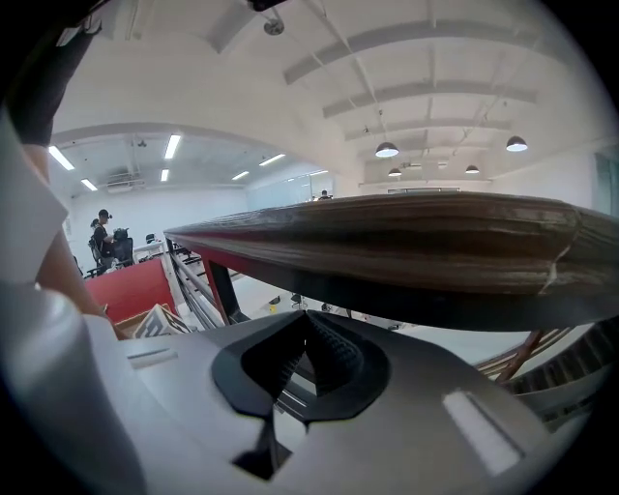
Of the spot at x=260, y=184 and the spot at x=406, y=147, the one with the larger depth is the spot at x=260, y=184.
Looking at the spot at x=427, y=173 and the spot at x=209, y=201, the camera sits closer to the spot at x=427, y=173.
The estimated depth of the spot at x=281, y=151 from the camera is 1.91 meters.
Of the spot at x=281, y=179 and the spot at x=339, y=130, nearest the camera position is the spot at x=339, y=130.
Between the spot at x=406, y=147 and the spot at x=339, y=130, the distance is 2.16 meters.
